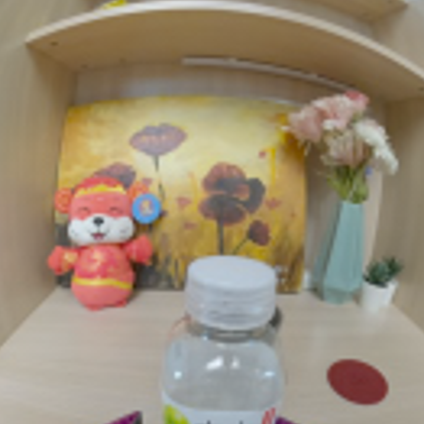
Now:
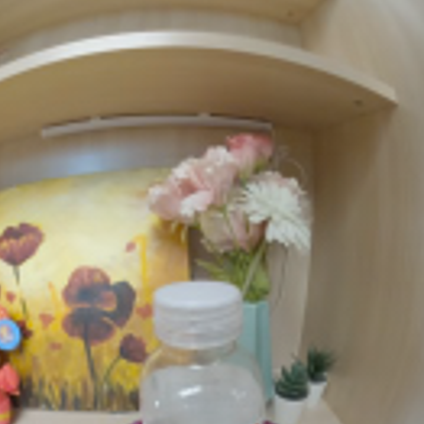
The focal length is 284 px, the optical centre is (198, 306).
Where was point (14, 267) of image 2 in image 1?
[154, 157]
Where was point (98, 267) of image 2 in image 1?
[236, 164]
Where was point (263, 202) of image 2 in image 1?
[370, 135]
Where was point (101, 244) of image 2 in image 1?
[239, 148]
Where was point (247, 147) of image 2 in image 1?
[360, 100]
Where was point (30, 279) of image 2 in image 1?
[170, 168]
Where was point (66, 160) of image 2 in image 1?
[200, 85]
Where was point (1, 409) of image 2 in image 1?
[127, 278]
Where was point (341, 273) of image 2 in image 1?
[407, 202]
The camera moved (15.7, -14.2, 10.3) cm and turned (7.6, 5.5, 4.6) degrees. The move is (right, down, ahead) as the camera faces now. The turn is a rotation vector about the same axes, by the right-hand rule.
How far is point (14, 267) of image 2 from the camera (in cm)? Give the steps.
In image 1: (154, 157)
Lens distortion: too large to triangulate
Depth ≈ 39.7 cm
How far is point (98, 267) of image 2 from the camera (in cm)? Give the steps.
In image 1: (236, 164)
Lens distortion: too large to triangulate
Depth ≈ 41.5 cm
